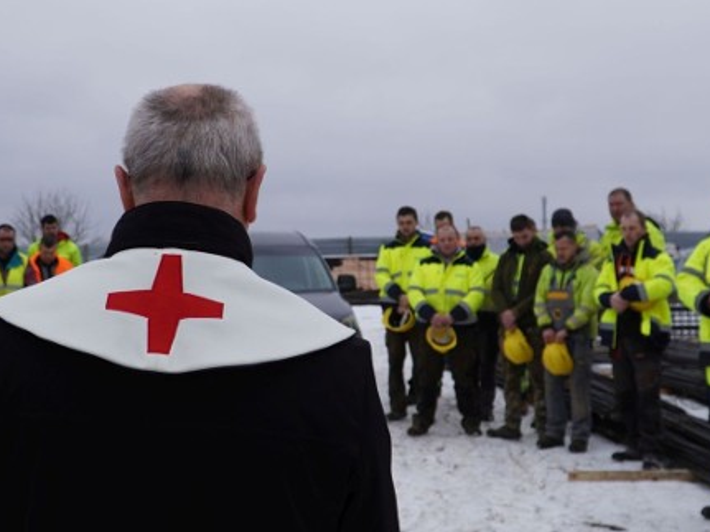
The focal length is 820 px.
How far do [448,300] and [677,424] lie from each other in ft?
8.17

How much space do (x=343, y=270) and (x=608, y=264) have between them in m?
31.0

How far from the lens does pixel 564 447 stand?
7.92m

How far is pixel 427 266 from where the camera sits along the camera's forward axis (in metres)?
8.77

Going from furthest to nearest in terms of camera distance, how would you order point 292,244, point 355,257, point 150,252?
1. point 355,257
2. point 292,244
3. point 150,252

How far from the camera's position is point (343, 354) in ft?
4.70

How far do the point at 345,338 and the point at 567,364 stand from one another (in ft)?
21.3

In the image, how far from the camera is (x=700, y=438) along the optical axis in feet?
24.9

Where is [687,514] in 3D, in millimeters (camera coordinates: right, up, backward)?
(2274, -1710, -5769)

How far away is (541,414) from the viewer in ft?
26.5

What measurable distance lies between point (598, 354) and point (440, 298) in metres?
5.34

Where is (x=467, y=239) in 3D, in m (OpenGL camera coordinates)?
(1.19, 0.28, -8.97)

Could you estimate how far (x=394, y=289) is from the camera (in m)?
9.29

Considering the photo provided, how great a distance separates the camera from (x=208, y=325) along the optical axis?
1323mm

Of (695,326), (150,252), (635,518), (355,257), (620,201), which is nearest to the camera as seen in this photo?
(150,252)

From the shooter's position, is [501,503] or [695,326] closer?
[501,503]

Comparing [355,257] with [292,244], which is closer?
[292,244]

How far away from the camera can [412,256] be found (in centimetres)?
954

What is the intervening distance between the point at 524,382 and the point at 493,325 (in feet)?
2.48

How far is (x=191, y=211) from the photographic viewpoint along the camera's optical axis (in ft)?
4.78

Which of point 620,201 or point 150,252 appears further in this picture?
point 620,201

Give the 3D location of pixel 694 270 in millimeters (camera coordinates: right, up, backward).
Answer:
(2372, -39, -5961)

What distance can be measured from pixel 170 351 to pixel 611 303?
6055mm
